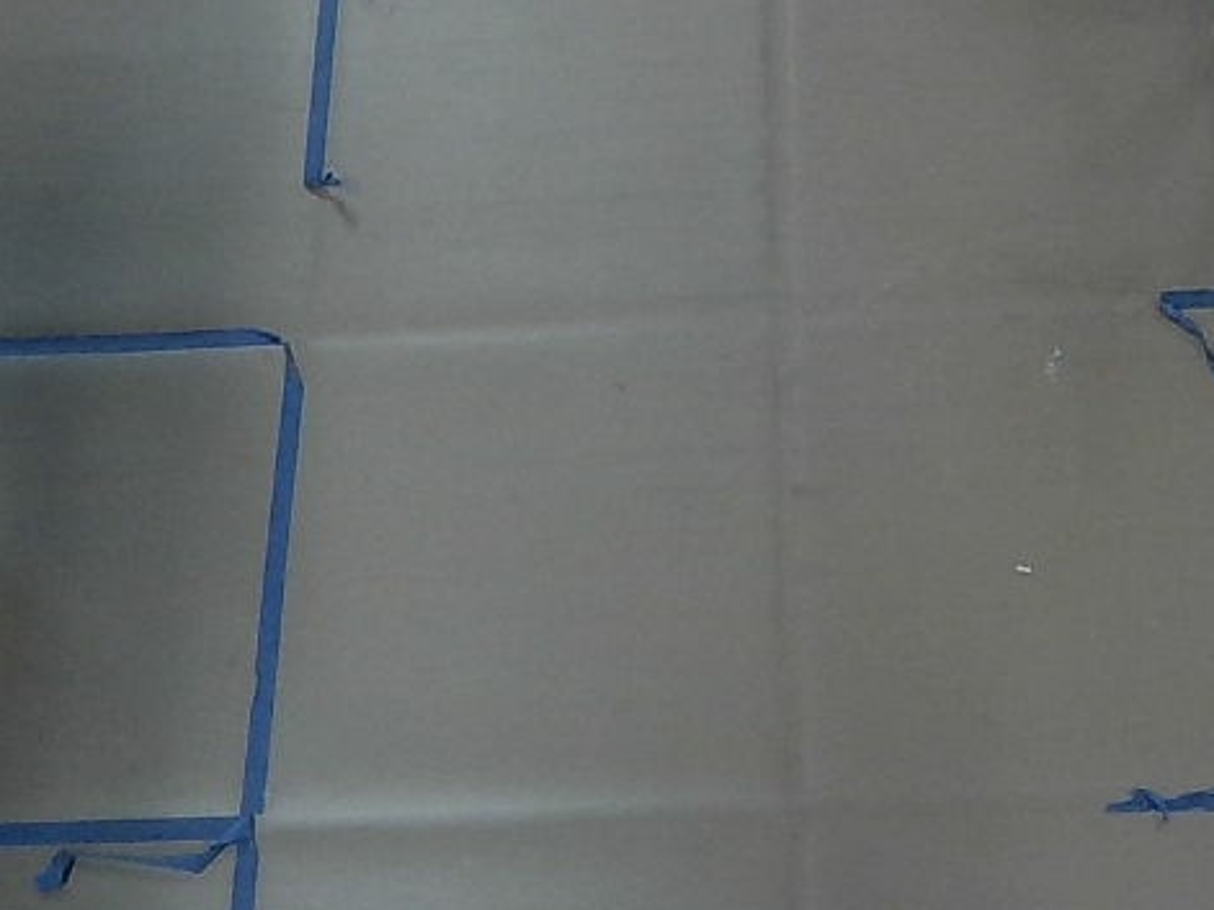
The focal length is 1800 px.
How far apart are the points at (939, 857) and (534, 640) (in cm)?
20.5
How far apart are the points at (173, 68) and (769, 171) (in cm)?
32.7
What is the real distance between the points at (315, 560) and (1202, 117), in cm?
49.0
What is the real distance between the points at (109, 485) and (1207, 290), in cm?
54.0
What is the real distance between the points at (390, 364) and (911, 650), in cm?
29.0
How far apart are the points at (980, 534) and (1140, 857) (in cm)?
15.8
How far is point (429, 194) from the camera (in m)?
0.926
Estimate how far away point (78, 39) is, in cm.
98.0
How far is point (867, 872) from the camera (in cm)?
77.3
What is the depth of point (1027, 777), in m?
0.786
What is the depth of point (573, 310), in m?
0.896
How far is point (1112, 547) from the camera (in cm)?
82.8
